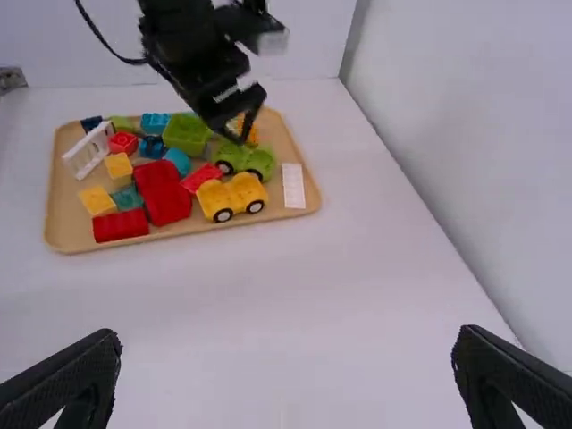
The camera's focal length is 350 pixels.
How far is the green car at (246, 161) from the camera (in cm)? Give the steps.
Real size ≈ 9.8 cm
Opposite edges: (213, 154), (274, 167)
Apparent size = √((274 − 213)² + (167 − 154)²) = 62 px
Distance from the camera = focal length × real size / apparent size = 350 × 9.8 / 62 = 55.3 cm
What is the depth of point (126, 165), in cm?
50.7
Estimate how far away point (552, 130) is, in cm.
39.9
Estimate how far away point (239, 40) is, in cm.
33.7
